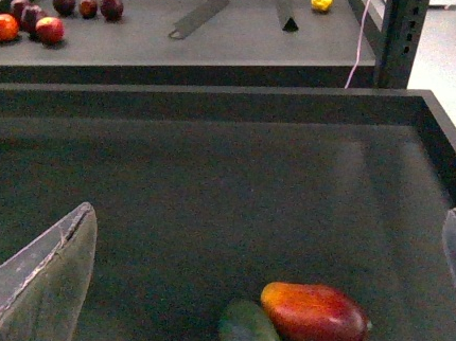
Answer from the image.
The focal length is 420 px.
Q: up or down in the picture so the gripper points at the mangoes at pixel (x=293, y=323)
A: Down in the wrist-cam view.
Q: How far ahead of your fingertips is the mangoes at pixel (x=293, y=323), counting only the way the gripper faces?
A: Close to 220 mm.
